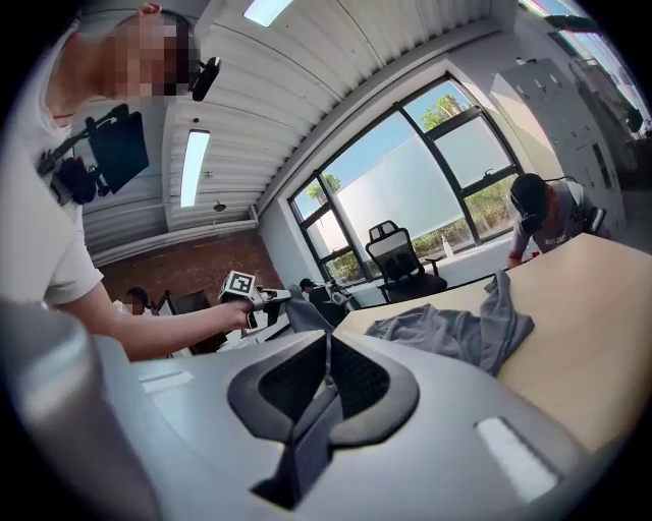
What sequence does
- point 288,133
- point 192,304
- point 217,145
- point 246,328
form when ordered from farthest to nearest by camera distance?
point 288,133 > point 217,145 > point 192,304 > point 246,328

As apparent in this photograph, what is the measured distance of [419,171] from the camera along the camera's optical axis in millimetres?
1690

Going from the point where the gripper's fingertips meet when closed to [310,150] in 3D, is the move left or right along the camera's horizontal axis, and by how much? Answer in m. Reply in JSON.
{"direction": "left", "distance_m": 0.317}

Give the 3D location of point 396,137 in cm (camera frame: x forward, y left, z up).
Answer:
(169.9, -89.5, 163.5)

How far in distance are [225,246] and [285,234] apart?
52.09 inches

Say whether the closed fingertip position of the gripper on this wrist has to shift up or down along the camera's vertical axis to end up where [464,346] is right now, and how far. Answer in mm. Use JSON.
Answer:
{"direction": "down", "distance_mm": 118}

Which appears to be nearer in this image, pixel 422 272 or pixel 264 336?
pixel 422 272

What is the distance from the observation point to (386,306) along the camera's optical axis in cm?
59.3

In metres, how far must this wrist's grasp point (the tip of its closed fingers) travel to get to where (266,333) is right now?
3.393

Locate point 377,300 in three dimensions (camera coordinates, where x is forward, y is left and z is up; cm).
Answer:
(219.0, -68.6, -65.8)

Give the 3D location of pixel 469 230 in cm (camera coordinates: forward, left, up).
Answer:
(151.5, -171.0, 32.7)

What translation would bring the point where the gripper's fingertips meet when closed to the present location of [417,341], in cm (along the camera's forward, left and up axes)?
(18.8, -20.0, -13.8)

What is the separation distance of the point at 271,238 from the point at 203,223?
1.528m

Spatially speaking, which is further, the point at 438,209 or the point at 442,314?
the point at 438,209

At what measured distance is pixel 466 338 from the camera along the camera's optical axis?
23.0 centimetres

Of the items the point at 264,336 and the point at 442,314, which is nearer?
the point at 442,314

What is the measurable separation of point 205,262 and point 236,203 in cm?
132.1

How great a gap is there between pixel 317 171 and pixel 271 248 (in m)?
1.957

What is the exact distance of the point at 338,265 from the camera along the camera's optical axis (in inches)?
112.20

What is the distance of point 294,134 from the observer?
1.844 meters

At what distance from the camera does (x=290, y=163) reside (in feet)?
7.459

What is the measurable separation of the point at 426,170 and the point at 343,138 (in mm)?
1267

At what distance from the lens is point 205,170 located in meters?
1.589

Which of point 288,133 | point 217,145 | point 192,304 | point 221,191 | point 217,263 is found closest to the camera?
point 192,304

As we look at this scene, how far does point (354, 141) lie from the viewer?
201.1 centimetres

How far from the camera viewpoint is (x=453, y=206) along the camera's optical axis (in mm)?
1565

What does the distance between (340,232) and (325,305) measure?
126.4 centimetres
